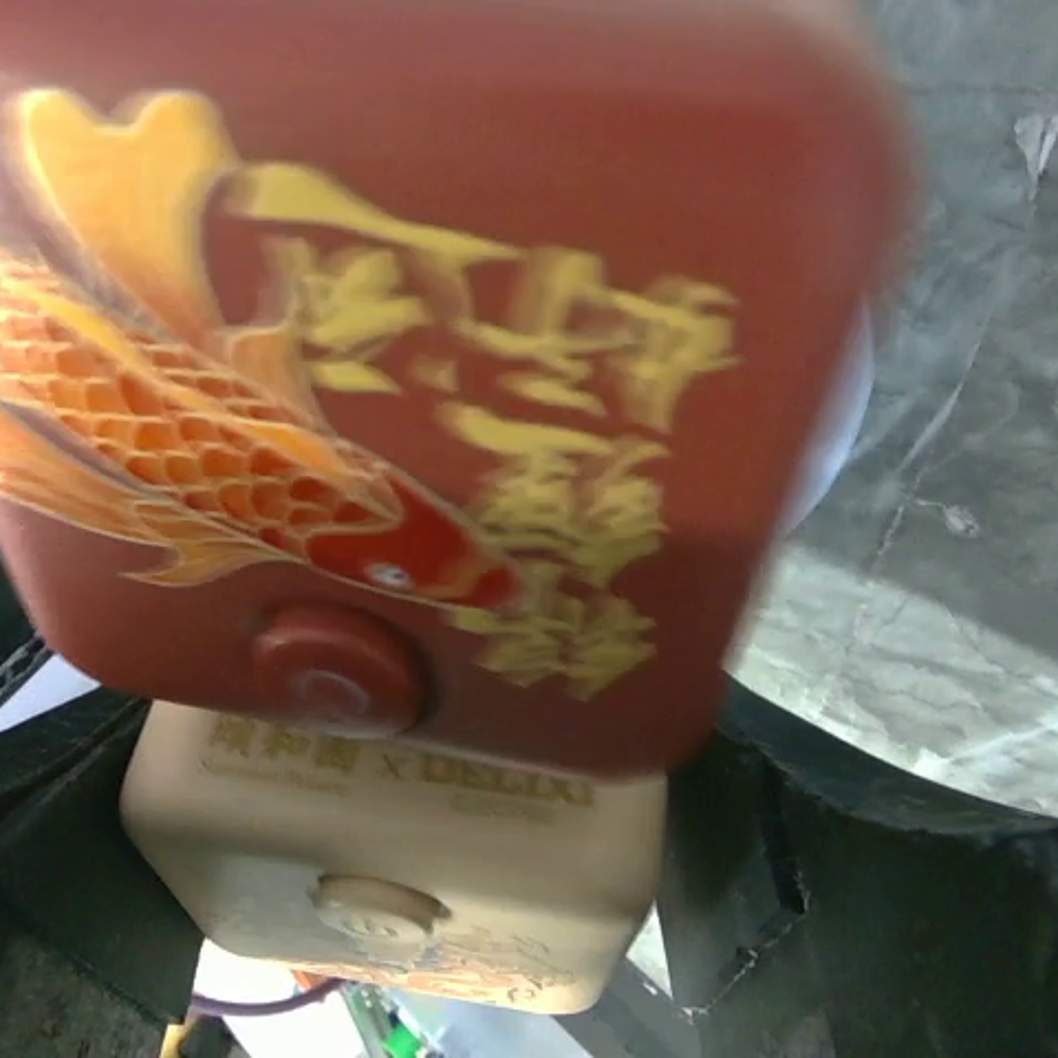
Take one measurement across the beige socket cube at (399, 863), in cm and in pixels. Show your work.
True span ≈ 5.6 cm
Endpoints: (125, 823), (650, 901)
Apparent span = √((650 - 125)² + (901 - 823)²) = 531 px
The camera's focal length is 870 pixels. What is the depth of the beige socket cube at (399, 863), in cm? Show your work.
Depth = focal length × true span / apparent span = 870 × 5.6 / 531 = 9.2 cm
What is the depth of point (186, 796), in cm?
9.0
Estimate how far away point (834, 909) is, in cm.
6.0
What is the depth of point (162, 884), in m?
0.10
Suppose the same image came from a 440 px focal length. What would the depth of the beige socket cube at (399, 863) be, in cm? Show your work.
Depth = focal length × true span / apparent span = 440 × 5.6 / 531 = 4.6 cm
